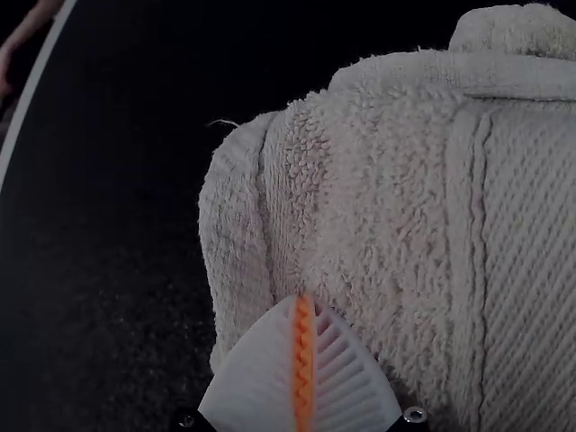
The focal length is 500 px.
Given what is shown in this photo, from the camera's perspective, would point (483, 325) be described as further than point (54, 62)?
No

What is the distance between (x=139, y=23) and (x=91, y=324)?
0.656 ft

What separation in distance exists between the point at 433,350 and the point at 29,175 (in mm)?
385

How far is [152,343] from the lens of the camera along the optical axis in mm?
184

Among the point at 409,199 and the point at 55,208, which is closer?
the point at 409,199

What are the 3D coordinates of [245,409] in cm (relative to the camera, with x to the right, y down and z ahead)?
(-1.1, 4.2, 10.7)

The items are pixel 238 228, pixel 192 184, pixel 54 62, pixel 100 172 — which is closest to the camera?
pixel 238 228

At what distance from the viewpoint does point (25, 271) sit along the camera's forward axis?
319mm

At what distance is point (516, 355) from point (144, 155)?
190mm

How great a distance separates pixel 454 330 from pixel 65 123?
33.4 centimetres

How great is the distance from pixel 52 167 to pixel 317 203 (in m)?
0.276

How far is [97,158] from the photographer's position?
10.56 inches

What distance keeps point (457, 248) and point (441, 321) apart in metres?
0.017

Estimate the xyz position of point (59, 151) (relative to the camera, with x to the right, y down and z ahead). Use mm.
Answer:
(-174, -55, 329)

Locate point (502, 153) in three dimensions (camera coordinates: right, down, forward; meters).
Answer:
(0.045, -0.015, 0.098)

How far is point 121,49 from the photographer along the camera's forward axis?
0.995 ft

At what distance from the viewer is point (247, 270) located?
0.455 feet

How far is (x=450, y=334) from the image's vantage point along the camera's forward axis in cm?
10.3

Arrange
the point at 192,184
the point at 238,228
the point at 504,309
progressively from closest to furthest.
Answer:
the point at 504,309, the point at 238,228, the point at 192,184

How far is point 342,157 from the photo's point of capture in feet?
0.415

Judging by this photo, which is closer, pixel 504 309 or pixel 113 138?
pixel 504 309

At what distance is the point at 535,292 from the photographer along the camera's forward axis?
9.1 centimetres

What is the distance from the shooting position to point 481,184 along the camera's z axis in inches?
3.94
